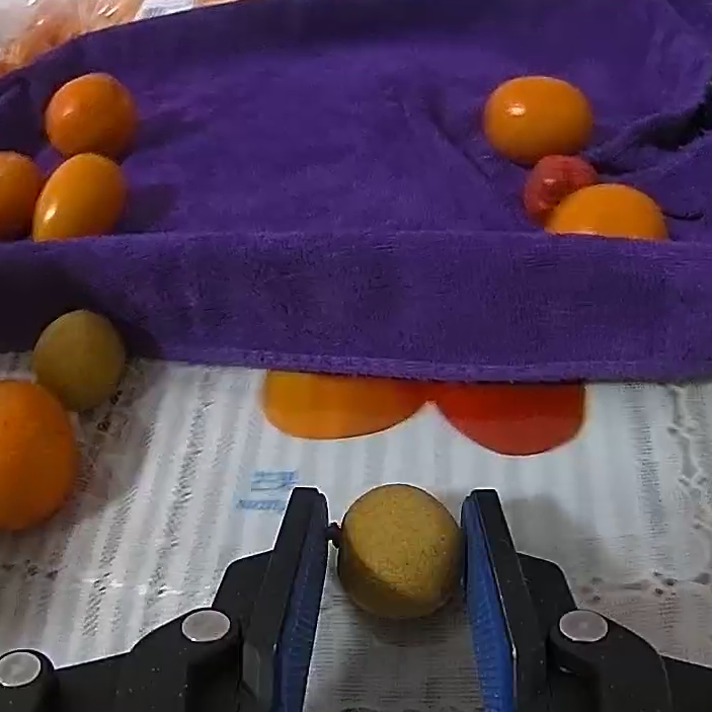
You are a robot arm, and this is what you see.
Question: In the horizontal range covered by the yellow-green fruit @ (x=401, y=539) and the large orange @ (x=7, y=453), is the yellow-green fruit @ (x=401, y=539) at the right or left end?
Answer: right

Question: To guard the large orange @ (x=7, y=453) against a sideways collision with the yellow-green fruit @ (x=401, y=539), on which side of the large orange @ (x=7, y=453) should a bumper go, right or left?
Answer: right

